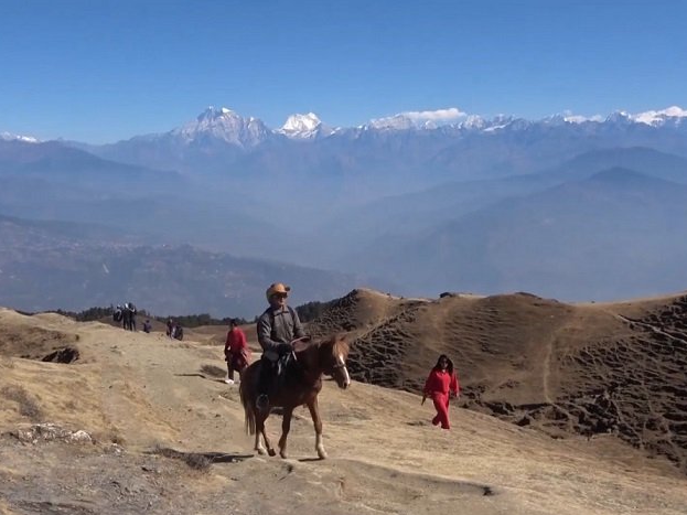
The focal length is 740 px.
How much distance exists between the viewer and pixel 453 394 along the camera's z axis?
675 inches

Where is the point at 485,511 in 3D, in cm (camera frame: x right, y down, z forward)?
(168, 300, 884)

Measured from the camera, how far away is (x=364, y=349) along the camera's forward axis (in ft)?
118

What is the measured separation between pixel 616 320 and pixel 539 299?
5.18 metres

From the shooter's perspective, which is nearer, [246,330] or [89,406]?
[89,406]

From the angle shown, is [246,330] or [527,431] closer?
[527,431]

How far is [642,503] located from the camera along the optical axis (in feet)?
34.9

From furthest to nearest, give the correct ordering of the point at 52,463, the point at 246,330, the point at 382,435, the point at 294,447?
the point at 246,330 > the point at 382,435 > the point at 294,447 > the point at 52,463

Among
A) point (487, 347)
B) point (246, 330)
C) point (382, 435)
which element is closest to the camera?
point (382, 435)

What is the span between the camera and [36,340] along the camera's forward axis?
2595 cm

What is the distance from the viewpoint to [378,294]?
163 feet

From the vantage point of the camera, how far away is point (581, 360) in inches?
1255

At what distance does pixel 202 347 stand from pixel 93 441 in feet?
58.1

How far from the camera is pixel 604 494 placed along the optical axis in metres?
10.9

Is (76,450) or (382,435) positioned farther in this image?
(382,435)

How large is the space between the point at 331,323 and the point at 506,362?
1640cm

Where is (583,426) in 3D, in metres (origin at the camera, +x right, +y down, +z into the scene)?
(8.06, 5.67, 25.25)

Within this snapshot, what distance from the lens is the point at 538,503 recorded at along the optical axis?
9.38 m

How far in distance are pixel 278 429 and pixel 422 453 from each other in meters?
2.97

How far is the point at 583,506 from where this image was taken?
32.2 feet

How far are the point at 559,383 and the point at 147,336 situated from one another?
16.2m

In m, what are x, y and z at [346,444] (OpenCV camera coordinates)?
(0.06, 3.55, 14.06)

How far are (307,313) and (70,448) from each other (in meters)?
51.8
